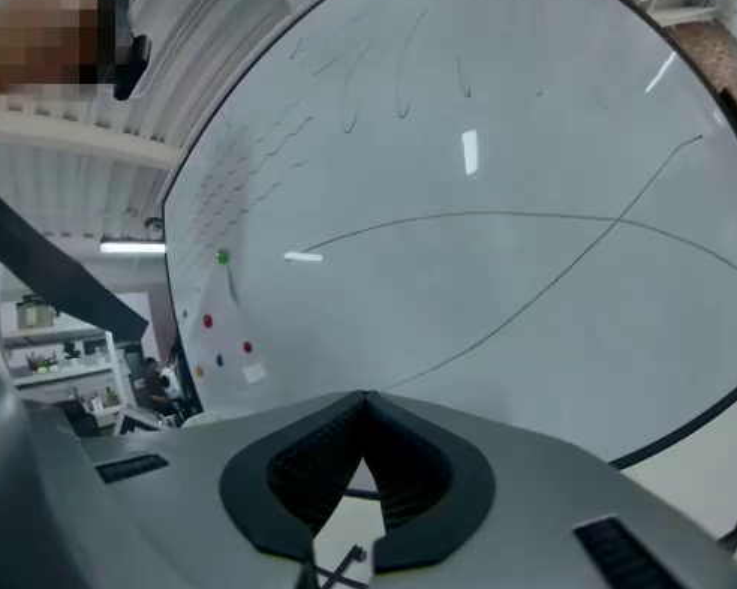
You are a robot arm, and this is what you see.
[request] Are the camera and pixel (309,239) separated by more than 500 millimeters?
[reply] No
[request] How far into the scene is pixel (537,203), counting from the camera?
[reply] From the viewpoint of this photo, pixel (537,203) is 166 millimeters away.
[request] Find the distance between pixel (465,108) and the camera.
[reply] The estimated depth of pixel (465,108) from the camera is 181 millimeters.
[request] How far are pixel (309,239) and pixel (417,312) from each other?
[reply] The distance of pixel (309,239) from pixel (417,312) is about 169 millimeters.
